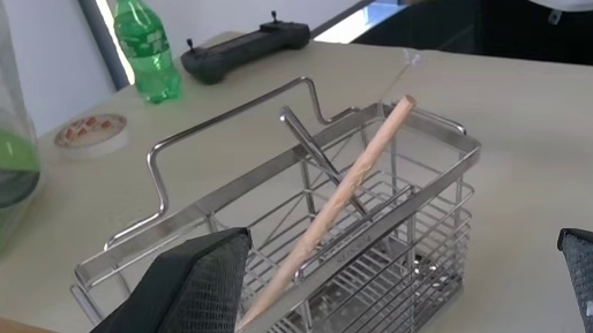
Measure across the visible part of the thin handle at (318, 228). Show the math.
Real size ≈ 10.7 cm
Edges: (249, 324), (412, 99)
Size in pixels = √((412 − 249)² + (324 − 99)²) = 278 px
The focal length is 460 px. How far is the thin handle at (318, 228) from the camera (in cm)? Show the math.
Depth = focal length × real size ÷ size in pixels = 460 × 10.7 ÷ 278 = 17.7 cm
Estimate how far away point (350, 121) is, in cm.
27.7
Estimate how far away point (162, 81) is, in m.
0.648
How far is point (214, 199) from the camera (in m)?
0.238
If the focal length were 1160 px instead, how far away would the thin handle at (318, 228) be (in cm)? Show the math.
Depth = focal length × real size ÷ size in pixels = 1160 × 10.7 ÷ 278 = 44.6 cm
